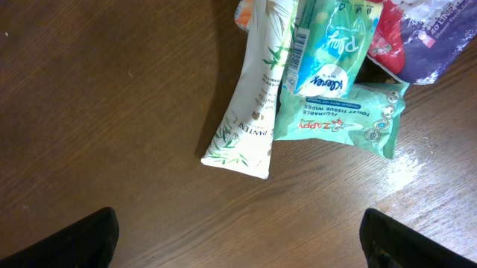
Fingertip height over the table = 18.1 cm
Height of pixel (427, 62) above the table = 5.3 cm
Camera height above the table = 26.7 cm
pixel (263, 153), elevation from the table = 2.6 cm
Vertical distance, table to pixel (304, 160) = 0.0 cm
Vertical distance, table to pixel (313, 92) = 5.9 cm
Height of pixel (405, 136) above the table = 0.0 cm
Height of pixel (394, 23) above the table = 6.0 cm
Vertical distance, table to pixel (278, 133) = 1.7 cm
